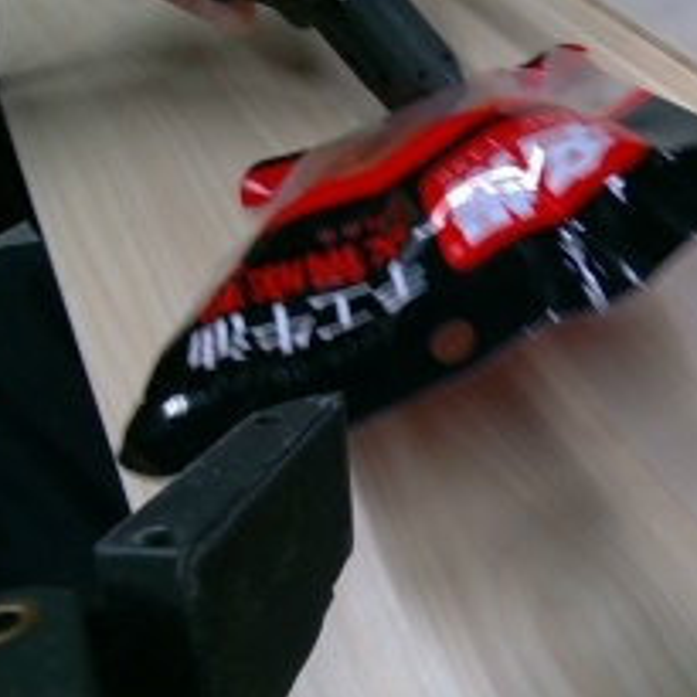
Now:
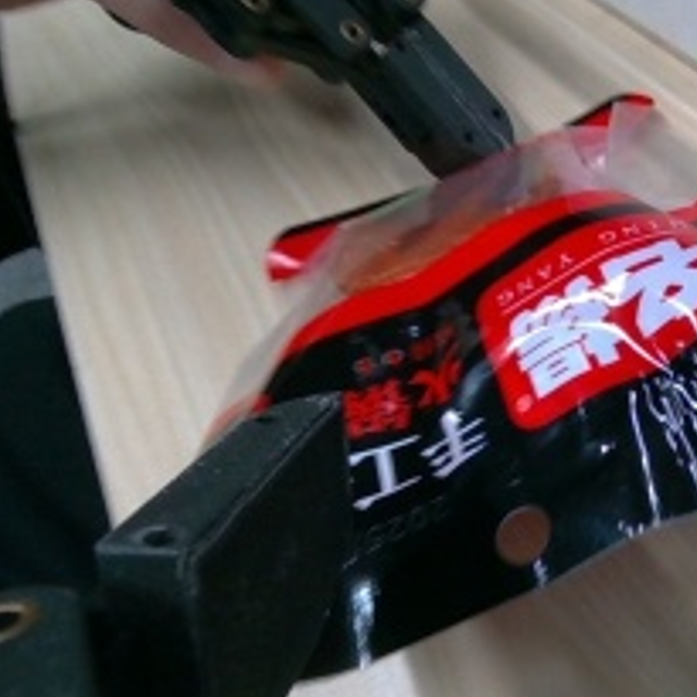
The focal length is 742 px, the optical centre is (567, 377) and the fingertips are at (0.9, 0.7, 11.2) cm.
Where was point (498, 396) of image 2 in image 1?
[436, 248]
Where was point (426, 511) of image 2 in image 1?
[377, 336]
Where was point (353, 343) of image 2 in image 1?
[316, 222]
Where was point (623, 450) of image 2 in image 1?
[532, 275]
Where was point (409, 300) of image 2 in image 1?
[363, 188]
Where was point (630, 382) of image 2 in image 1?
[541, 226]
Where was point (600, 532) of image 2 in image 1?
[512, 333]
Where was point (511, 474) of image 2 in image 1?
[445, 301]
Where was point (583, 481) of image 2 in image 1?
[500, 300]
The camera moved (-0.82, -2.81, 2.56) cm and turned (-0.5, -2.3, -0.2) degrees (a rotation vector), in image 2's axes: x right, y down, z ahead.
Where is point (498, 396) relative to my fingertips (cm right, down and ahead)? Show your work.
Same point in image 1: (436, 248)
Lens distortion: small
With the camera's turn undone = (436, 248) rotated by (0.5, 2.3, 0.2) degrees = (467, 242)
Shift in y = 242 − 396 = -154 px
Pixels from centre = 242 − 377 = -135 px
Depth = (focal length × move down − pixels from centre × move ahead) ÷ shift = (742 × (-2.81) − (-135) × 2.56) ÷ (-154) = (-2085.02 − (-345.6)) ÷ (-154) = -1739.42 ÷ (-154) = 11.3 cm
Right of the camera = (x − centre x) × depth ÷ focal length = (498 − 567) × 11.3 ÷ 742 = -1.1 cm
Down from the camera = (y − centre y) × depth ÷ focal length = (396 − 377) × 11.3 ÷ 742 = 0.3 cm
Offset = (right, down, depth) − fingertips = (-1.1, 0.3, 11.3) − (0.9, 0.7, 11.2) = (-2.0, -0.4, 0.1) cm
Would the fingertips close on that exact spot? yes
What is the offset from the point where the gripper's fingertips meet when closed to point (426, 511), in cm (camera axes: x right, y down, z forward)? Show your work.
Same point in image 1: (377, 336)
Lens distortion: small
With the camera's turn undone = (377, 336) rotated by (0.5, 2.3, 0.2) degrees = (408, 329)
Shift in y = 329 − 511 = -182 px
Pixels from centre = 329 − 377 = -48 px
Depth = (focal length × move down − pixels from centre × move ahead) ÷ shift = (742 × (-2.81) − (-48) × 2.56) ÷ (-182) = (-2085.02 − (-122.88)) ÷ (-182) = -1962.14 ÷ (-182) = 10.8 cm
Right of the camera = (x − centre x) × depth ÷ focal length = (426 − 567) × 10.8 ÷ 742 = -2.1 cm
Down from the camera = (y − centre y) × depth ÷ focal length = (511 − 377) × 10.8 ÷ 742 = 2.0 cm
Offset = (right, down, depth) − fingertips = (-2.1, 2.0, 10.8) − (0.9, 0.7, 11.2) = (-3.0, 1.3, -0.4) cm
Would the fingertips close on that exact spot? maybe
